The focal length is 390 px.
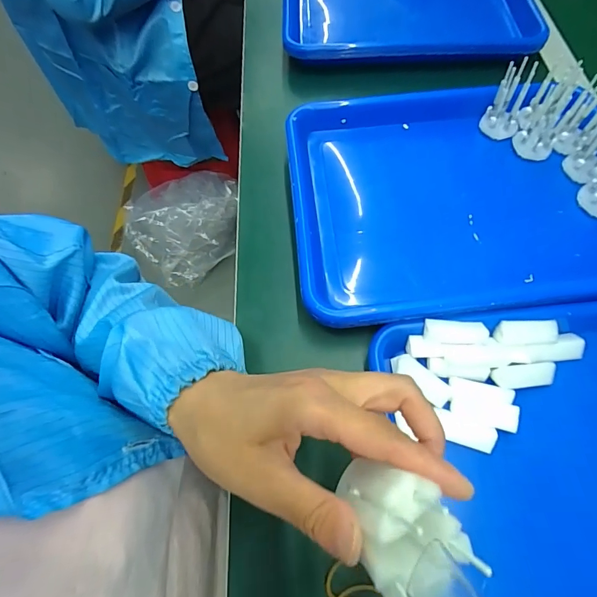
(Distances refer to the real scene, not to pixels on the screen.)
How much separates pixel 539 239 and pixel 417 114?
186 millimetres

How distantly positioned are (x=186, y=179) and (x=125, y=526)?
103.7 cm

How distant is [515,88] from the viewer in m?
0.363

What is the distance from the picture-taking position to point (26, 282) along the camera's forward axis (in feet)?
0.862

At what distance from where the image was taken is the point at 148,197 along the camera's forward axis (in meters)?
1.113

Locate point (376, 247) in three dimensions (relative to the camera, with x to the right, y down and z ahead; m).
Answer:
(0.074, -0.049, 0.355)

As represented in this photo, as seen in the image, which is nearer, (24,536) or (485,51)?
(24,536)

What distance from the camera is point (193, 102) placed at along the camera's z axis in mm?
857

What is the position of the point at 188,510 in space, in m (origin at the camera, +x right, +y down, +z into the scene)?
(-0.081, 0.159, 0.312)

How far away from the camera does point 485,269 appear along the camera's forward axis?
1.052 feet

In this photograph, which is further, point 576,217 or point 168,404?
point 576,217

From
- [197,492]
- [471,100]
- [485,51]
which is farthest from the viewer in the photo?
[485,51]

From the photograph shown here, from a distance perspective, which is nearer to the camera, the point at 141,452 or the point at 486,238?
the point at 141,452

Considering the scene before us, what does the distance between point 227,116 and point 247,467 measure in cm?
87.3

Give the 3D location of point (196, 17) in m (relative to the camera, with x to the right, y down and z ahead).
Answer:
(-0.209, -0.581, 0.768)

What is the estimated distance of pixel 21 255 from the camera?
25.5cm

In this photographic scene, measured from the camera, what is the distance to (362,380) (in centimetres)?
20.5

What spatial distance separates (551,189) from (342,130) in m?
0.224

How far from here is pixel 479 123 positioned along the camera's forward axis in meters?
0.398

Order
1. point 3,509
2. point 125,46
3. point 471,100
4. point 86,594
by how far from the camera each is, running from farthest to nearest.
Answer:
point 125,46, point 471,100, point 86,594, point 3,509

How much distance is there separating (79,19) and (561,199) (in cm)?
78.2

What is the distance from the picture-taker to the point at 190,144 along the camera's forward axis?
39.81 inches

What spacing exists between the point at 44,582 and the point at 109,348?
109mm
